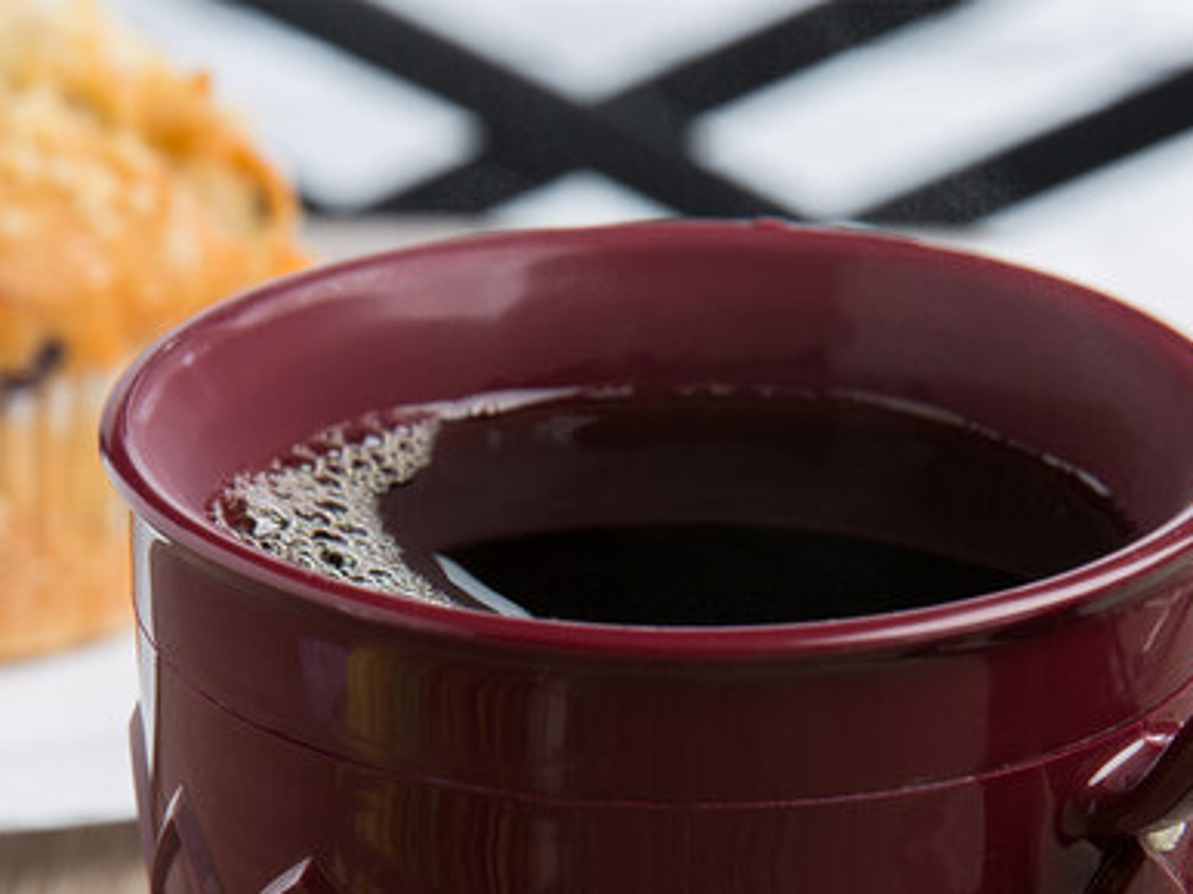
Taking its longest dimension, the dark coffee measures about 3.0 inches.
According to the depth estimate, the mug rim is 10.9 inches from the camera.
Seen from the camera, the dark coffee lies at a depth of 13.2 inches.
